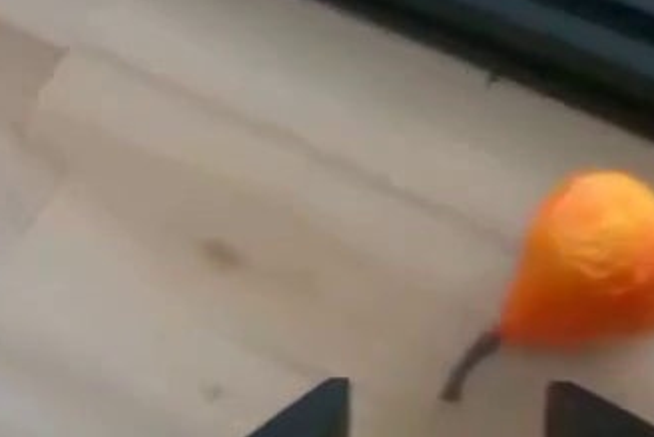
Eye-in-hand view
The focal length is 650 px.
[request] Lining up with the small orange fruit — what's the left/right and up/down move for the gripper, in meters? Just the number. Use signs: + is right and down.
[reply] +0.024, -0.019
